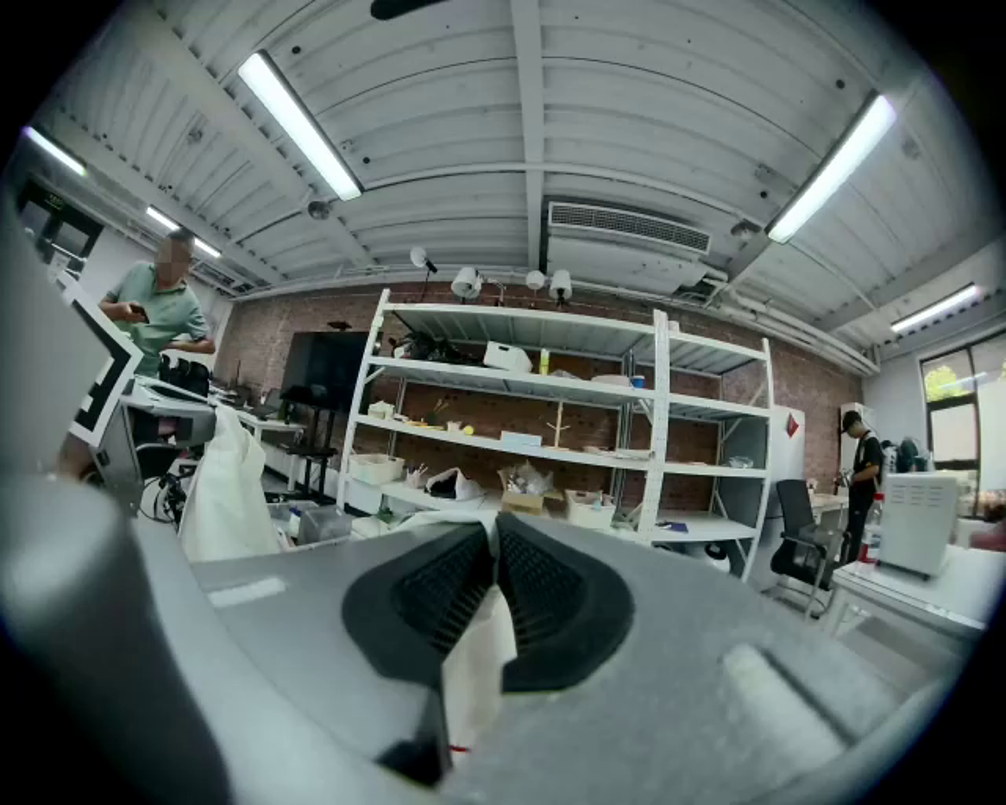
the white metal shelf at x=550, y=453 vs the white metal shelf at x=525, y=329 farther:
The white metal shelf at x=525, y=329.
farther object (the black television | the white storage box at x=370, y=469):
The black television.
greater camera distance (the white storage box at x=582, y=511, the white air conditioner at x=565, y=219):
The white air conditioner.
